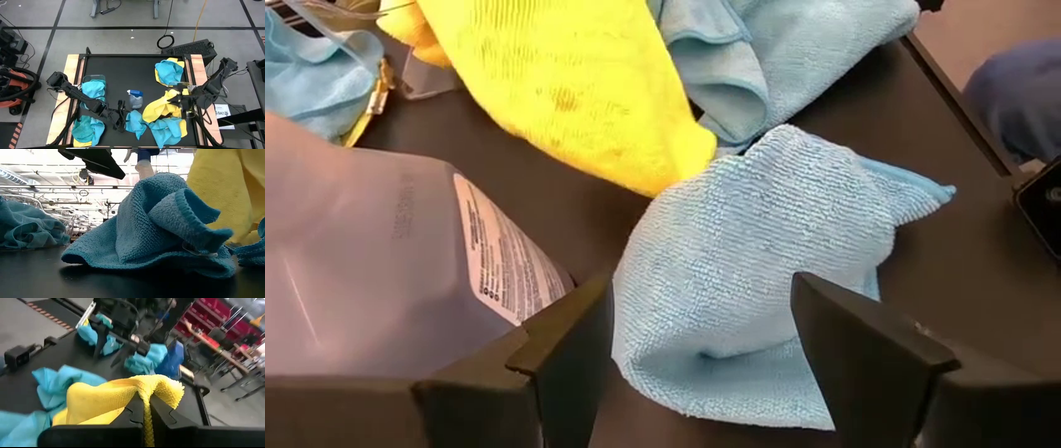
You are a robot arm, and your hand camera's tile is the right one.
> From the fingertips, how far forward (along the gripper axis) is the crumpled teal towel near (750, 287) (centimetres)? Reply in plain English.
Roughly 4.6 cm.
> My fingers vs the crumpled teal towel near (750, 287): how far apart, left to right (centimetres)? Reply in plain English.
Maybe 2.3 cm to the right.
